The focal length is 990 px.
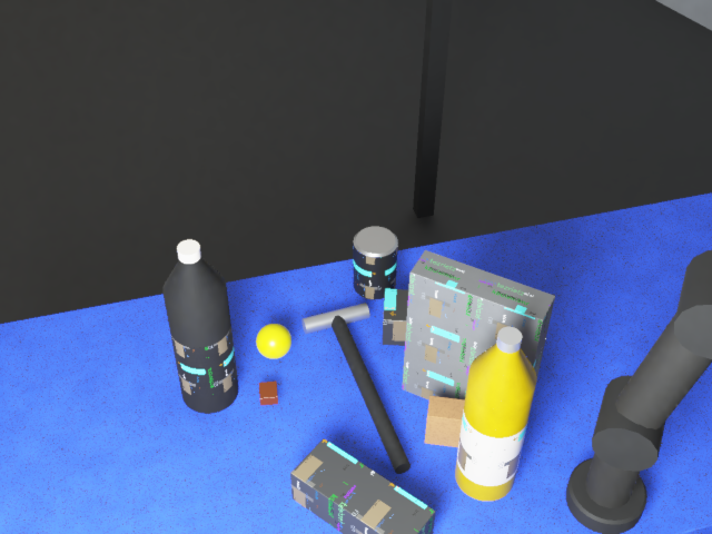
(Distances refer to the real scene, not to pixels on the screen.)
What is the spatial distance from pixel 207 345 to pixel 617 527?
0.628m

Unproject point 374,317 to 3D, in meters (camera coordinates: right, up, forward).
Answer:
(0.031, -0.085, 1.668)

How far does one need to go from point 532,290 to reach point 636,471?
0.277m

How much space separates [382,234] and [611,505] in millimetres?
571

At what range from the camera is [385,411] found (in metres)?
1.505

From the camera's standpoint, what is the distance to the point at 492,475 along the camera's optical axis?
1372mm

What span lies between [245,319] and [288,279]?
116 mm

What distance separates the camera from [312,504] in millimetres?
1388

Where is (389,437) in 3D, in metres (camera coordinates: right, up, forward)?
(0.050, -0.252, 1.465)

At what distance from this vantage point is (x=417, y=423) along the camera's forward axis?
1.515 metres

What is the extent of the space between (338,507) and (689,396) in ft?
1.975

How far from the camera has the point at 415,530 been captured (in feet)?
4.299

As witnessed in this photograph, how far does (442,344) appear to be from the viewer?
4.732 ft

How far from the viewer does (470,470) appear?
4.538ft

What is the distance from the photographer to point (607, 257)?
1.775 metres

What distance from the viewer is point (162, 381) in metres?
1.569

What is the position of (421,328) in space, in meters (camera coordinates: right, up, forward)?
(0.095, -0.090, 1.442)

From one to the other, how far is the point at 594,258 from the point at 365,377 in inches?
20.01
